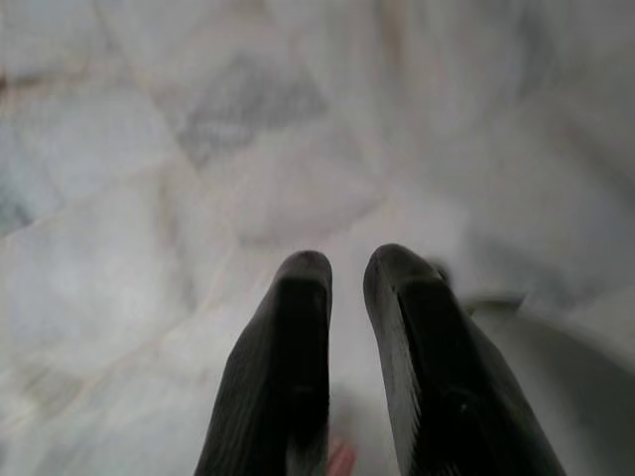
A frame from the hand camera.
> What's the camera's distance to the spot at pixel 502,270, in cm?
63.0 centimeters
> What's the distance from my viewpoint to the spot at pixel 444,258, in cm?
63.4 centimeters
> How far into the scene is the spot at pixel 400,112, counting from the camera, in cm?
65.3 centimeters
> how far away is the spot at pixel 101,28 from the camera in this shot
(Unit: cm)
71.4 centimeters
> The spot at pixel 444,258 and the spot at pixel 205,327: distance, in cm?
40.6 centimeters
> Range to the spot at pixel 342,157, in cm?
65.7 centimeters
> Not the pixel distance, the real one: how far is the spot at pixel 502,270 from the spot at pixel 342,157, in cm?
31.2 centimeters
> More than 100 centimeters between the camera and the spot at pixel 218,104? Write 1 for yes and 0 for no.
0
